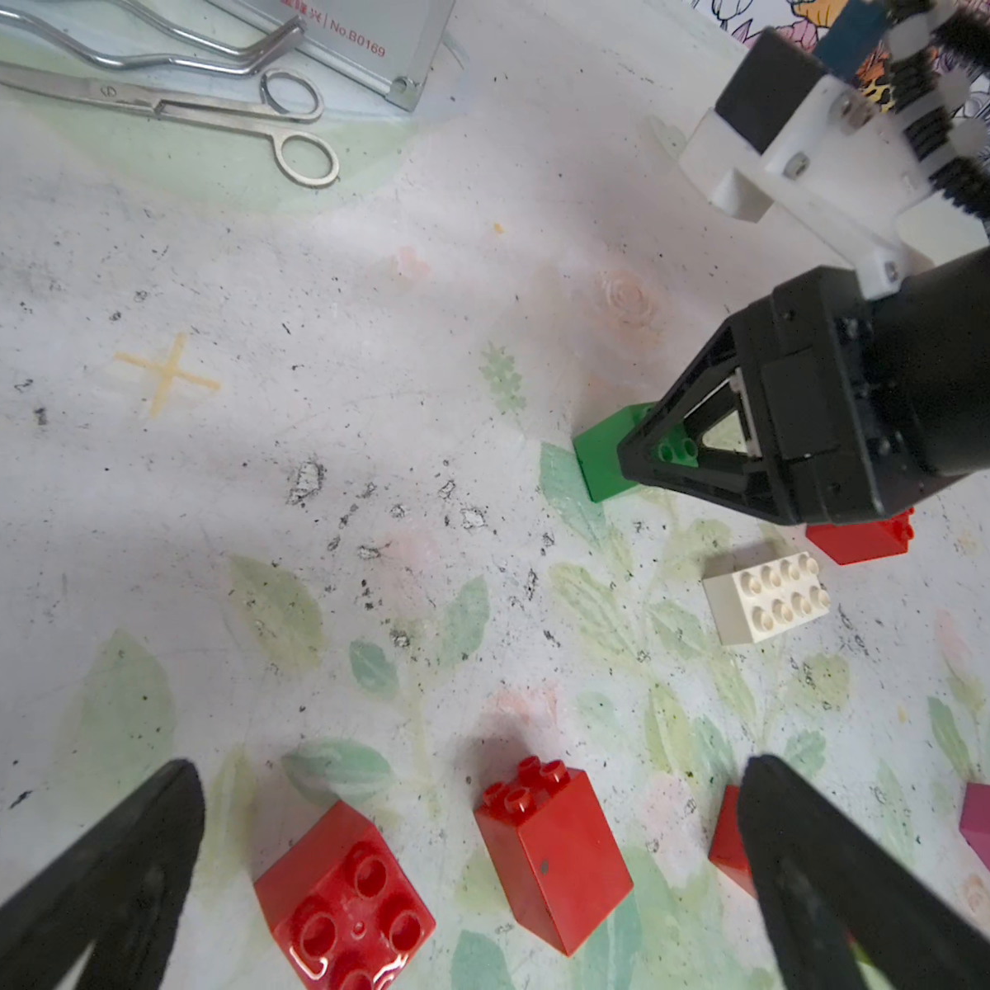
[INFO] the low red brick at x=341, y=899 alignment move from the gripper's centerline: left 35 millimeters, down 68 millimeters
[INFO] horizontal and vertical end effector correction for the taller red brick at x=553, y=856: right 24 millimeters, down 93 millimeters
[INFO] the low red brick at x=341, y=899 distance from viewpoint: 144 millimeters
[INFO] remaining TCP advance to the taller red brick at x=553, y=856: 45 millimeters
